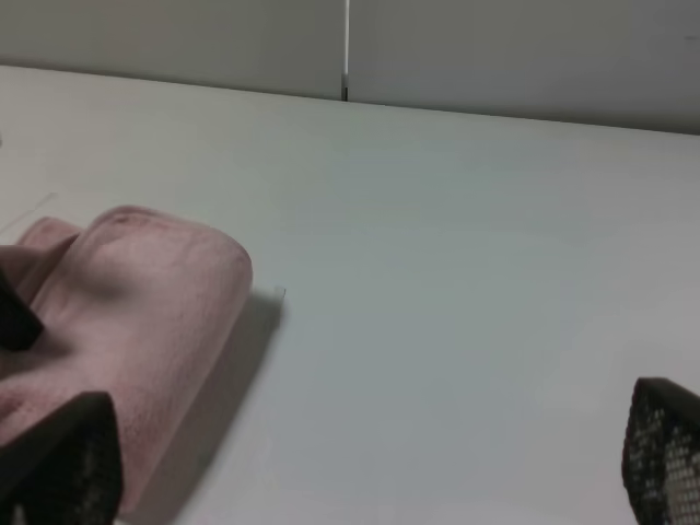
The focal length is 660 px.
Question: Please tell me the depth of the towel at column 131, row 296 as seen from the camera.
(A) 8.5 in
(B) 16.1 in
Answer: B

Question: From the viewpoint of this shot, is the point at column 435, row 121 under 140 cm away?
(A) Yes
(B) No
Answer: A

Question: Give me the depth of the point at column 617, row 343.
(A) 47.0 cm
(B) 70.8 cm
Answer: A

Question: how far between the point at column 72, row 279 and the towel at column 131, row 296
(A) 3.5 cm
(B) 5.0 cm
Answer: B

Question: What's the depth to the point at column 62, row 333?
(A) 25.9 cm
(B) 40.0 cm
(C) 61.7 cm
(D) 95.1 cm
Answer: B

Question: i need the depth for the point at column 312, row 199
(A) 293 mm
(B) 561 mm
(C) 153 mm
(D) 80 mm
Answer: B

